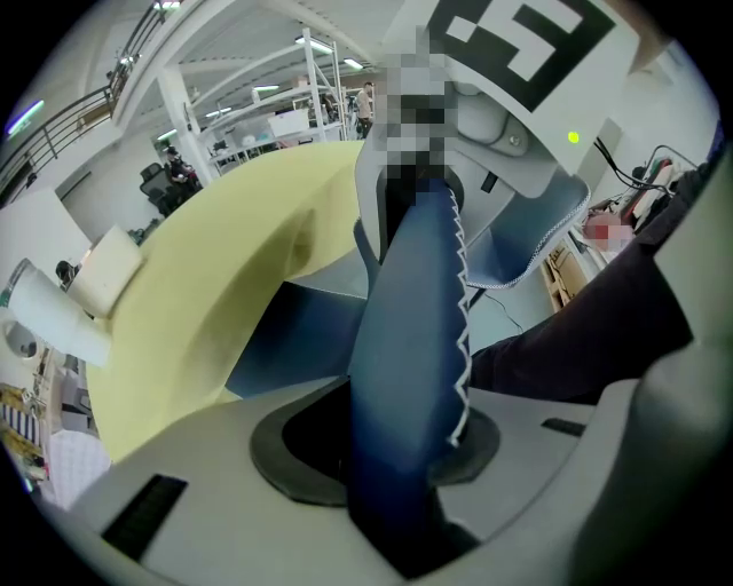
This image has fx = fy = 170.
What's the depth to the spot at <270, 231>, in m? ~0.25 meters.
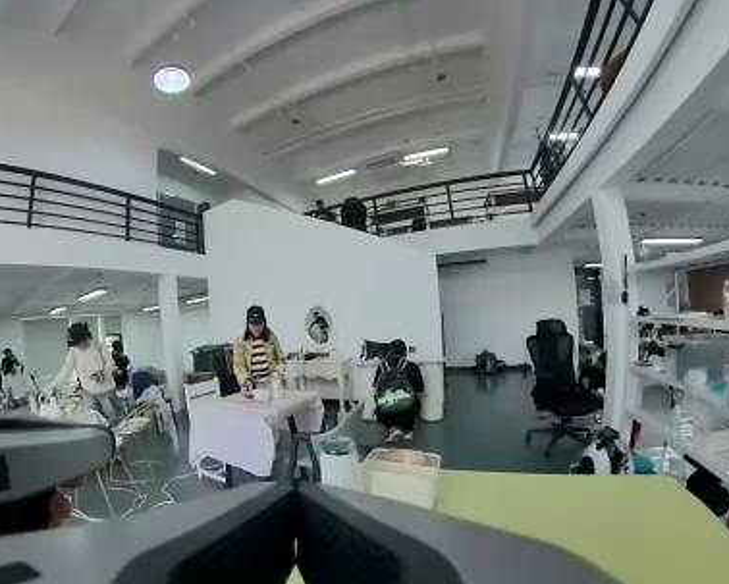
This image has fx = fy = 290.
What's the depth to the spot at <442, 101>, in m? ~6.58 meters.
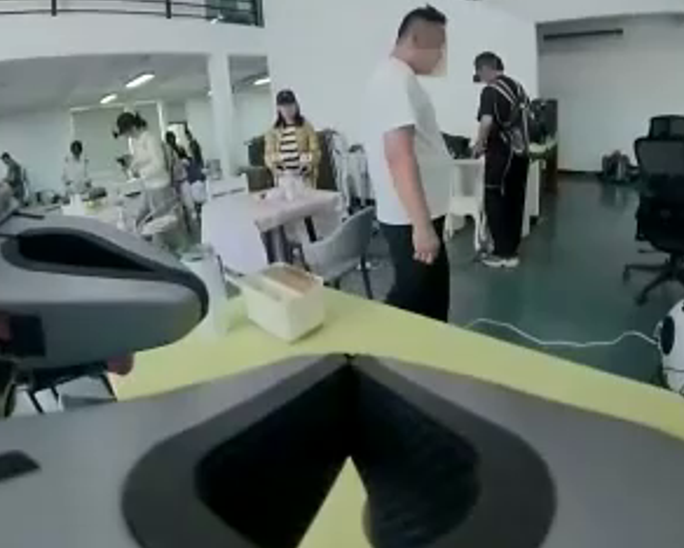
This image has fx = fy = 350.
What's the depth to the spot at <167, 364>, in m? ~0.87 meters.
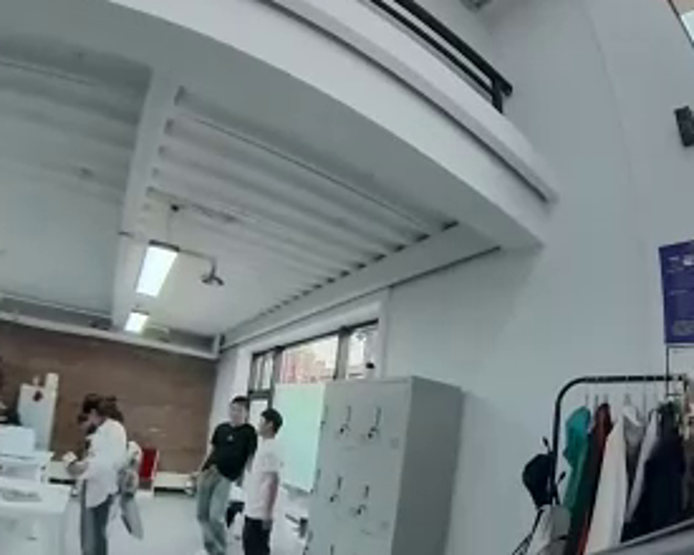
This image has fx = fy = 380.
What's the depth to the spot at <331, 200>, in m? ~2.58 meters.
